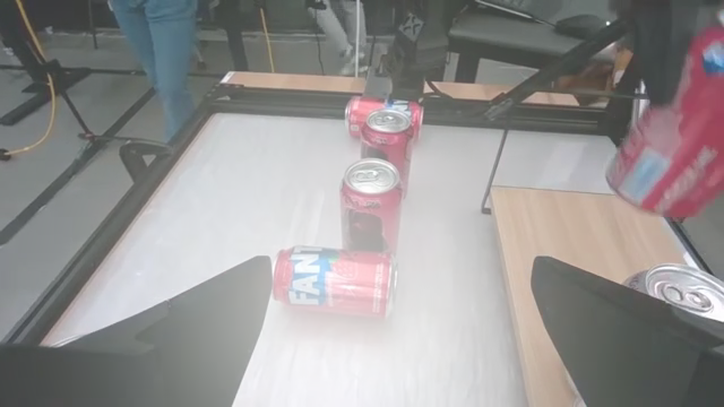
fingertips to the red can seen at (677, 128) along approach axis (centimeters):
12.7
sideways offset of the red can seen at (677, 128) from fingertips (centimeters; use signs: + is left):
-17.9
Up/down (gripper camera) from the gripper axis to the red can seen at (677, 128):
up
